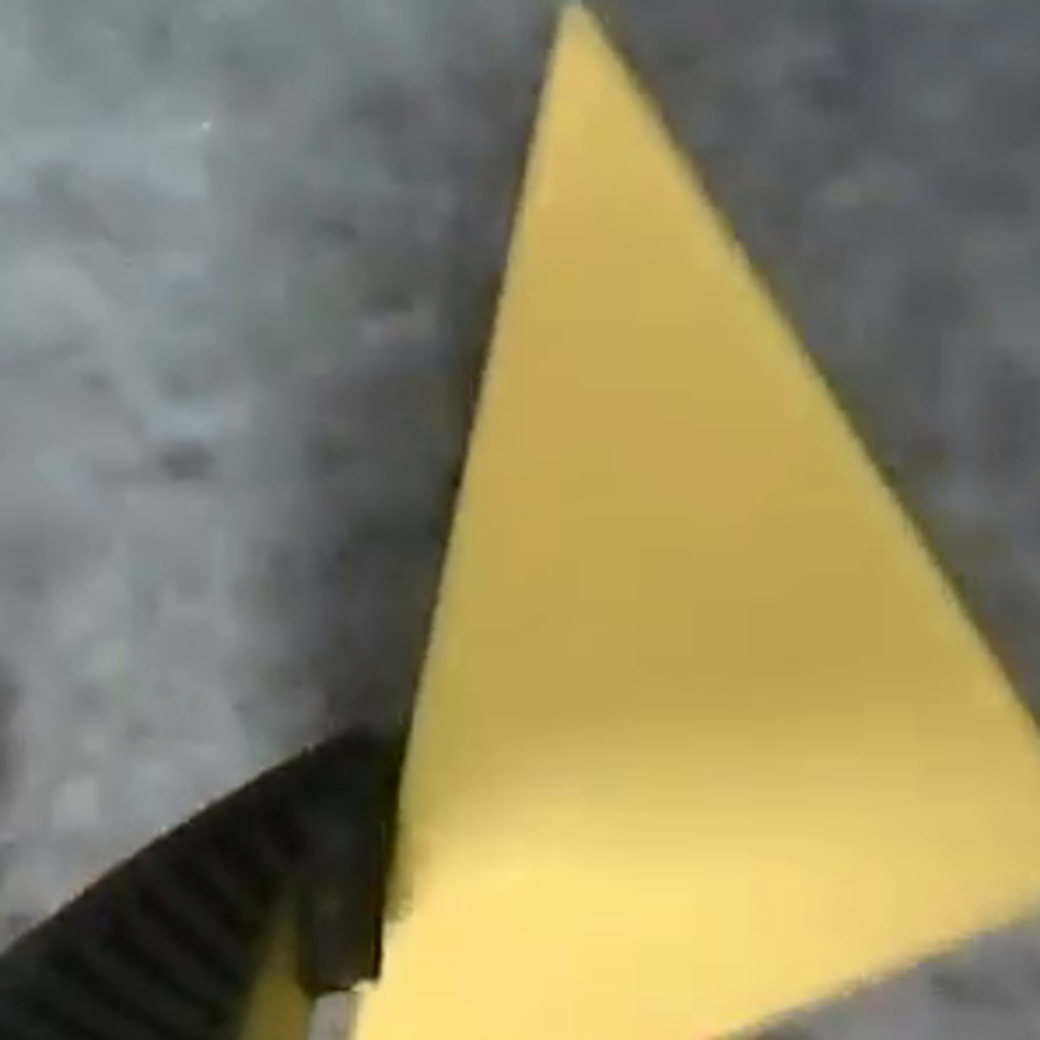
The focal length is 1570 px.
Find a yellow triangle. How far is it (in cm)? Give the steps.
Pixel: (698, 653)
Edge pixels: (438, 600), (1032, 719)
Span in pixels = √((1032 − 438)² + (719 − 600)²) = 606 px
Actual span ≈ 3.9 cm
Distance from the camera = focal length × actual span / span in pixels = 1570 × 3.9 / 606 = 10.1 cm
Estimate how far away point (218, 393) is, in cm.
10.2
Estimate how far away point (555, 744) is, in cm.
10.5
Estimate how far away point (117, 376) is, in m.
0.102
